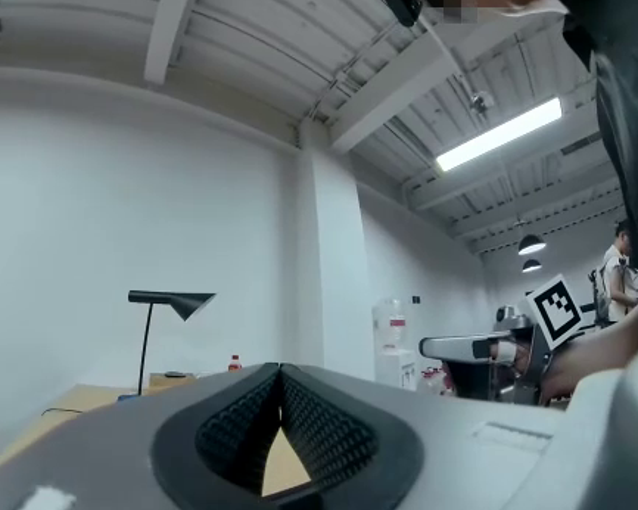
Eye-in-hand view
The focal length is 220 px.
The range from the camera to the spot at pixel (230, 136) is 1.57 m.
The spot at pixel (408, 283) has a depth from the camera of 2.81 m.
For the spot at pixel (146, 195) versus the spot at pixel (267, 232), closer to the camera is the spot at pixel (146, 195).
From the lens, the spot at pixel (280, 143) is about 1.83 m away.
